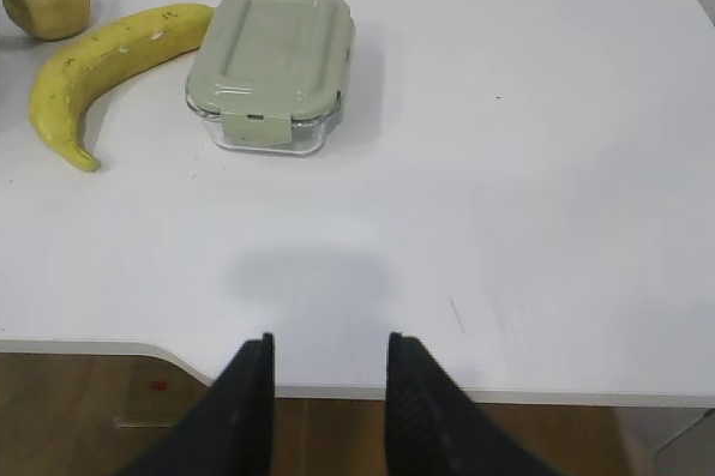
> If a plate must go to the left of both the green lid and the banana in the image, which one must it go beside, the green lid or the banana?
the banana
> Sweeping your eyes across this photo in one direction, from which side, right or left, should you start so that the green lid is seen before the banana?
right
